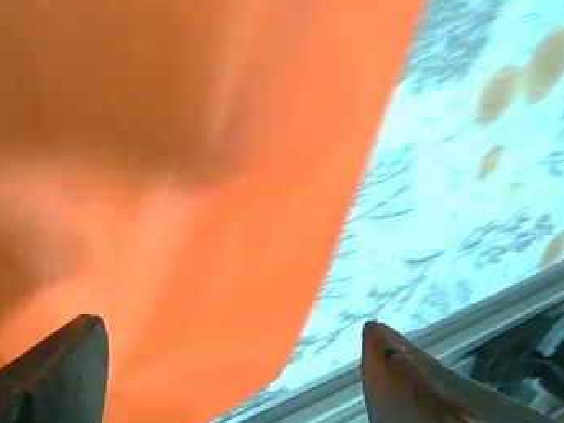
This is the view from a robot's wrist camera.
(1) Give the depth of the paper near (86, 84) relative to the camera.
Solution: The paper near (86, 84) sits about 6.5 inches away.
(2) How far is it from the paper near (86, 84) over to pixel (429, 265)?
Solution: That's roughly 9.0 inches.
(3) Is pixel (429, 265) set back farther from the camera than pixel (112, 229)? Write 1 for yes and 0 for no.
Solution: 1
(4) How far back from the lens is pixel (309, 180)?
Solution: Somewhere near 9.2 inches.
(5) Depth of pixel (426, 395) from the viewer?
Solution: 3.8 inches or so.
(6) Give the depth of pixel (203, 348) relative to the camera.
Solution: The camera is 9.0 inches from pixel (203, 348).
